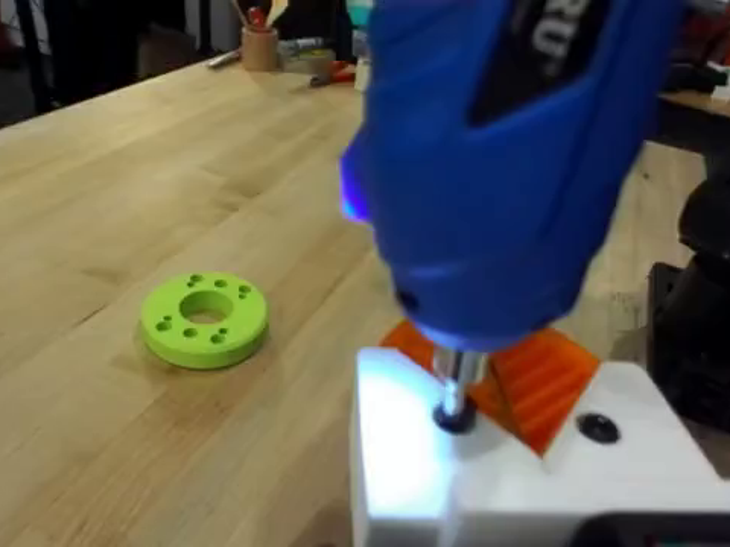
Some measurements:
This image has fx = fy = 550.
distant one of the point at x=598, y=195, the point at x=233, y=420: The point at x=233, y=420.
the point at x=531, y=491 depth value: 8.3 cm.
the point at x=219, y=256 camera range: 46.2 cm.
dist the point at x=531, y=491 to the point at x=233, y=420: 27.9 cm.
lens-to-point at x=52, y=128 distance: 60.2 cm.
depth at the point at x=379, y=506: 8.8 cm.
